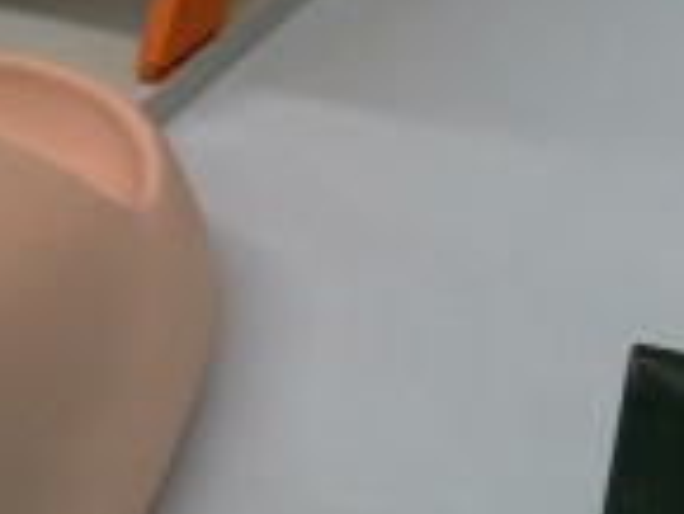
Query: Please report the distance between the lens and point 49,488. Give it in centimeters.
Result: 13.6
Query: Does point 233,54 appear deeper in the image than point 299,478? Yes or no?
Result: Yes.
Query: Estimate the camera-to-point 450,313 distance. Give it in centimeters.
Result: 22.4
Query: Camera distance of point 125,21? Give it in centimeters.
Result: 31.5
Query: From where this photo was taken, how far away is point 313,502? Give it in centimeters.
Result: 17.8
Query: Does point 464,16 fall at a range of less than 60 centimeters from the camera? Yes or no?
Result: Yes.
